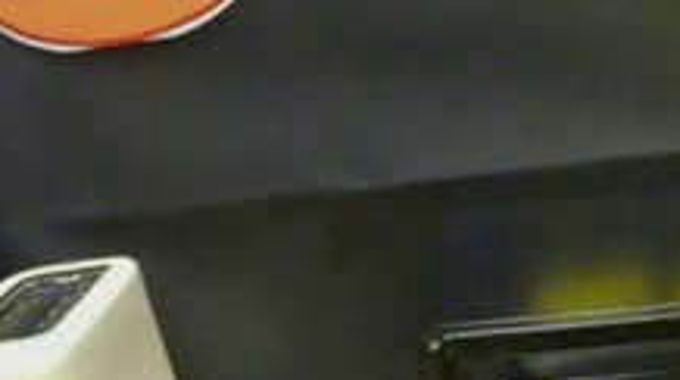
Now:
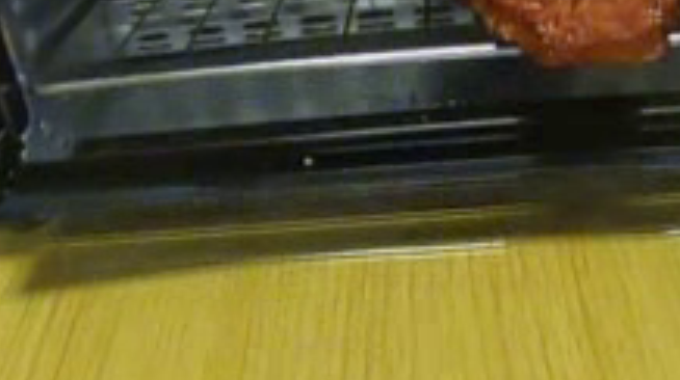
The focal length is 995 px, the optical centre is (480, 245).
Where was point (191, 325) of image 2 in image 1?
out of view
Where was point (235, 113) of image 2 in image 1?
out of view
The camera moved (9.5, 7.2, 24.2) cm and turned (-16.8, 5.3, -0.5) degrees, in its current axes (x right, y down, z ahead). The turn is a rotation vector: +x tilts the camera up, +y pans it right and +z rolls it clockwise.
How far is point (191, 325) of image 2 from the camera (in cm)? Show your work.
Same point in image 1: out of view, so can't triangulate
Depth by eye ≈ 25.2 cm
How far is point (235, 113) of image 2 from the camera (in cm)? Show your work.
Same point in image 1: out of view, so can't triangulate
Depth by eye ≈ 26.8 cm
